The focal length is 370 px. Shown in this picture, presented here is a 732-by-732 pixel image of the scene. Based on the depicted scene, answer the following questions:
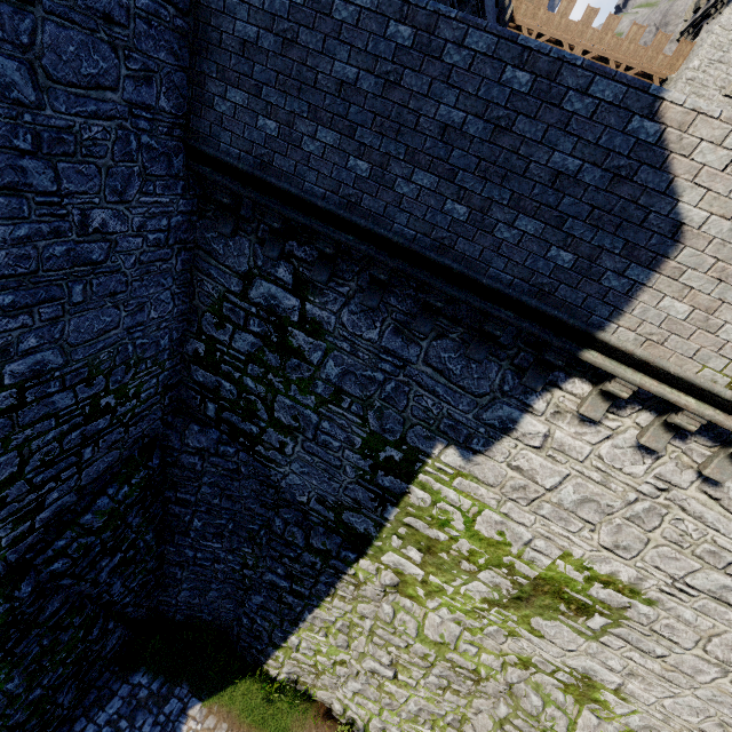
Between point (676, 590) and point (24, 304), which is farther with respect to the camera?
point (676, 590)

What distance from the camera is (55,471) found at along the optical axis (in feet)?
22.0

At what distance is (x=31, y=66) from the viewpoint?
3.79 meters

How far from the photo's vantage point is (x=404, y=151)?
489 centimetres

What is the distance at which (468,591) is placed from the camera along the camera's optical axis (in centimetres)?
868

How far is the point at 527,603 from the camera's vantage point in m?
8.20

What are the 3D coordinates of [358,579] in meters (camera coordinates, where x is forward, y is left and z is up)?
(9.48, 0.19, -5.53)

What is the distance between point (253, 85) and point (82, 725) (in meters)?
14.6

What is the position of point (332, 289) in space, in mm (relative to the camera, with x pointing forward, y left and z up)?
(6625, 611, 1377)

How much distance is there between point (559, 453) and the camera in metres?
6.46

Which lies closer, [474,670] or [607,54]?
[474,670]

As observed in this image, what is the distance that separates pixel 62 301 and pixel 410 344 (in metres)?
5.36

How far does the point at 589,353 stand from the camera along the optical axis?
206 inches

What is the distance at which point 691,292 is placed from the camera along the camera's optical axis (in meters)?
4.48

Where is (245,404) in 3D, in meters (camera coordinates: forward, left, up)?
(8.57, 2.83, -0.90)

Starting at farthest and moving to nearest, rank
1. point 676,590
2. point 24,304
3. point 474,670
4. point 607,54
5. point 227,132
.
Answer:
point 607,54 > point 474,670 > point 676,590 > point 227,132 > point 24,304

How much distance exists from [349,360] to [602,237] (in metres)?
4.42

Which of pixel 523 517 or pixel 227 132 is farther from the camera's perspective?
pixel 523 517

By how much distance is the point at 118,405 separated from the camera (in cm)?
740

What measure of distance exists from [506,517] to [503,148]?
6553mm

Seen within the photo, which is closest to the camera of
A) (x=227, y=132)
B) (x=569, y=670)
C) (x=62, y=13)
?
(x=62, y=13)

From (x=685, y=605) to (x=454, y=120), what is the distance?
30.5 feet

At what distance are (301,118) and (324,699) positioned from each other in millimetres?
14759
